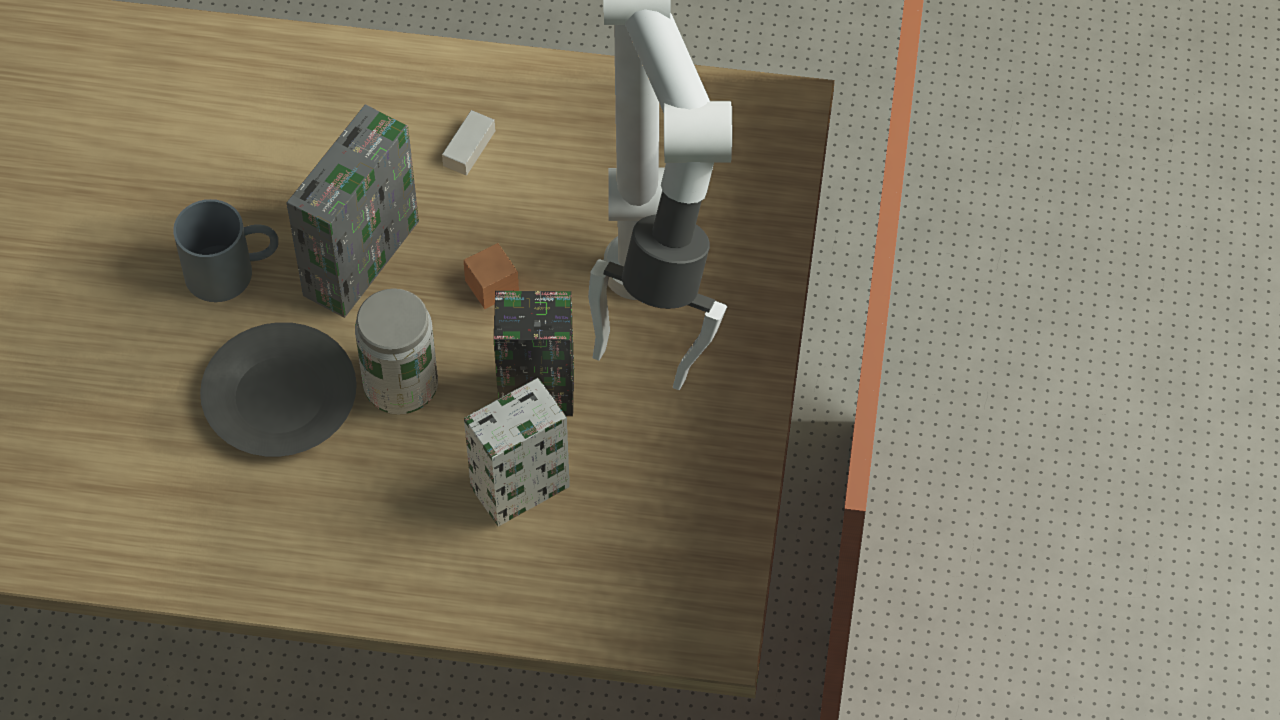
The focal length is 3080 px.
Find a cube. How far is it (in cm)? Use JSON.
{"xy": [490, 274], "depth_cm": 353.7}
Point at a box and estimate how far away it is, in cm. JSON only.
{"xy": [468, 142], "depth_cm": 365.8}
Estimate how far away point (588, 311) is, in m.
3.56
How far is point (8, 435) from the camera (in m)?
3.48
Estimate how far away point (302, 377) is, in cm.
351.5
